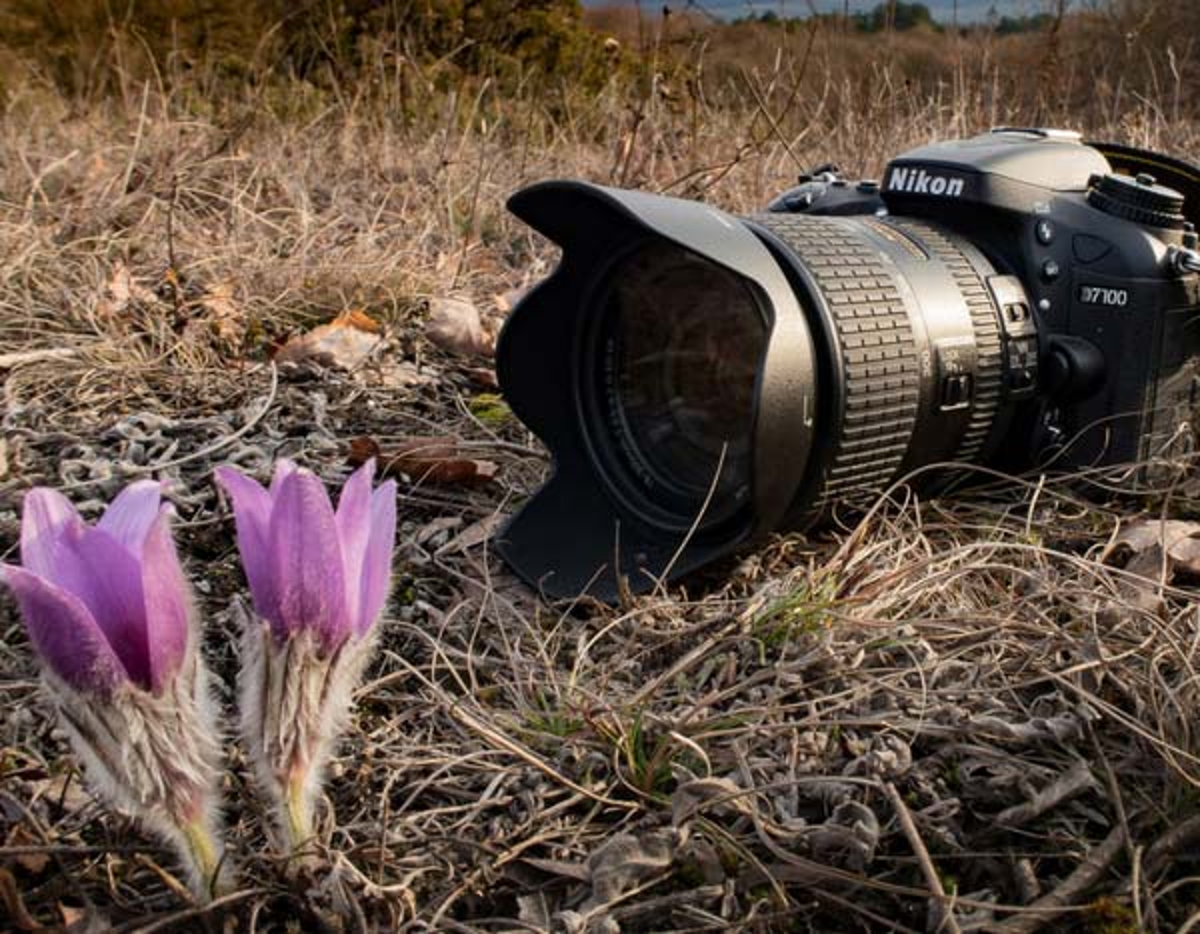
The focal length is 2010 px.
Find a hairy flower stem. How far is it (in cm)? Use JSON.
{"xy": [157, 763], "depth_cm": 39.0}
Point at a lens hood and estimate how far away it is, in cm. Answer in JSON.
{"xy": [553, 393], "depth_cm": 58.7}
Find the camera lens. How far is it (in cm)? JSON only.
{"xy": [681, 381], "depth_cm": 57.2}
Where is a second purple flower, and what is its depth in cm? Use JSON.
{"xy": [305, 621], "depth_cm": 39.2}
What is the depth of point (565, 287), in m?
0.583
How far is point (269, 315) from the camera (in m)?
0.723
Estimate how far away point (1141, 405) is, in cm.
58.8
